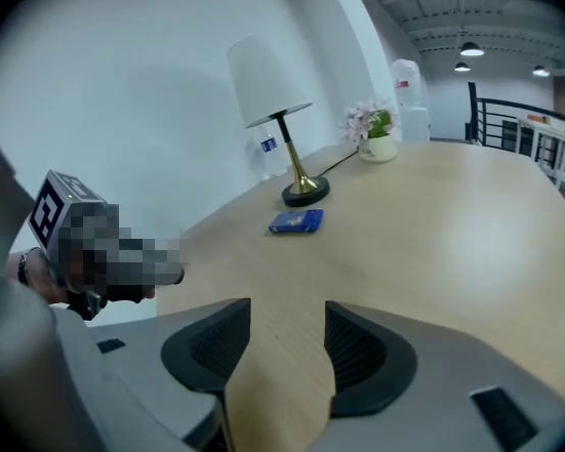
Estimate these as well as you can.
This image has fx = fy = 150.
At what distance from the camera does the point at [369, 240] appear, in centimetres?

20.7 centimetres

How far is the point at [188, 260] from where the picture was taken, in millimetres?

358 millimetres

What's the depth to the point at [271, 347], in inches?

5.6 inches

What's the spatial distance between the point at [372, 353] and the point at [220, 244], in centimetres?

36.4 centimetres

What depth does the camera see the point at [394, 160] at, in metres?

0.385 metres

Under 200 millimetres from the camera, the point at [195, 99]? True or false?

false

